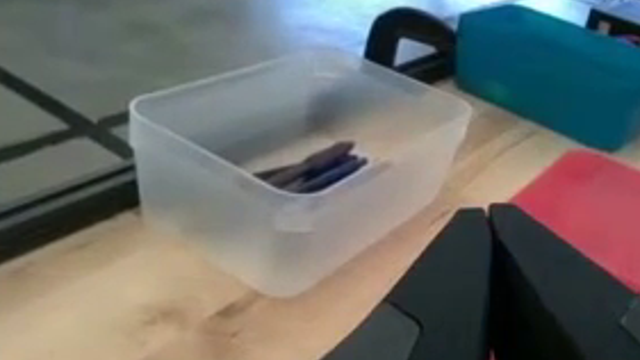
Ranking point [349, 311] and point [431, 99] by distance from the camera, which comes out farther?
Point [431, 99] sits farther back.
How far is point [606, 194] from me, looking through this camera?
17.2 in.
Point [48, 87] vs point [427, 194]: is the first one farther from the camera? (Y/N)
Y
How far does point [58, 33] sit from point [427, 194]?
Approximately 105.1 in.
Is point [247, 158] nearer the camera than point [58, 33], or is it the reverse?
Point [247, 158] is closer to the camera.
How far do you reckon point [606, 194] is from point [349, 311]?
Just about 7.0 in.
